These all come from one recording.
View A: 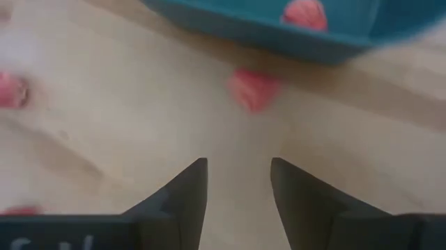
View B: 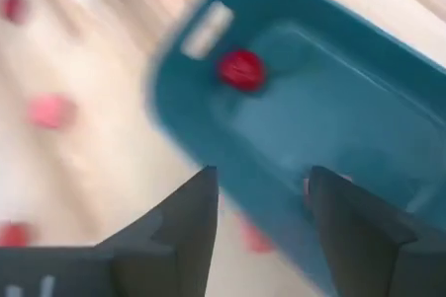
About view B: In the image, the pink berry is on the left.
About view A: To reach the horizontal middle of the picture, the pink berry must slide right.
